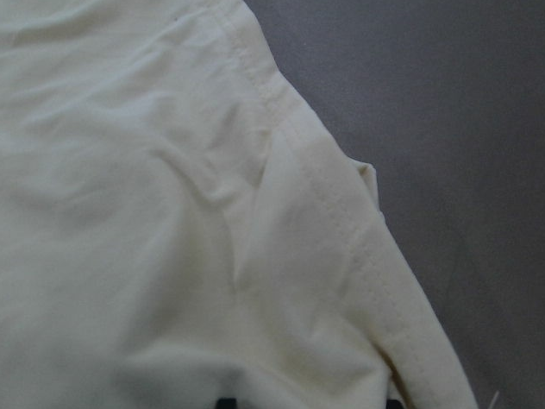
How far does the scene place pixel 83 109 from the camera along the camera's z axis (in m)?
0.225

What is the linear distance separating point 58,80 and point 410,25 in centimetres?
21.1

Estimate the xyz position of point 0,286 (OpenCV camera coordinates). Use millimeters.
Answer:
(-121, 37, 177)

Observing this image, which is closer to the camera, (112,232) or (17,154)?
(112,232)

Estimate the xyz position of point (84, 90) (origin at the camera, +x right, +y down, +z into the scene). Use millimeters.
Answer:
(-111, -67, 234)

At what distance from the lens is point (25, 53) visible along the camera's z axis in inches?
9.86

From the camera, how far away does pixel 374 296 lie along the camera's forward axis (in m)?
0.154

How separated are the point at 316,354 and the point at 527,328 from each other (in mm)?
86

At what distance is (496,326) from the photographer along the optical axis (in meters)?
0.161

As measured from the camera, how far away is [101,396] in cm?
15.1

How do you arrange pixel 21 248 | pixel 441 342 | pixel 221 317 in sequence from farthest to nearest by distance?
pixel 21 248 → pixel 221 317 → pixel 441 342

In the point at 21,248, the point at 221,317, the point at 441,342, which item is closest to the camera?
the point at 441,342

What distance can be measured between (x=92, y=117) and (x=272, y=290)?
14.0 centimetres

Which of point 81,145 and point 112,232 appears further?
point 81,145

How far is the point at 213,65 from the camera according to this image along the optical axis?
227 millimetres

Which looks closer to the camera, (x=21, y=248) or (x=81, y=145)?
(x=21, y=248)

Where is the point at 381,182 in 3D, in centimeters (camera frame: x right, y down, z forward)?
(5.3, -1.1, 19.3)

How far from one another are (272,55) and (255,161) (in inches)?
3.09

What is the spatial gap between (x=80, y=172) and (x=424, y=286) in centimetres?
17.1

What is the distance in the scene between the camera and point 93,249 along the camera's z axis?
182mm

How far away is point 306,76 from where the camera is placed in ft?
0.735

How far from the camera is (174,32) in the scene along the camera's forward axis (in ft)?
0.799

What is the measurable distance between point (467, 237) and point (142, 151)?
0.158m
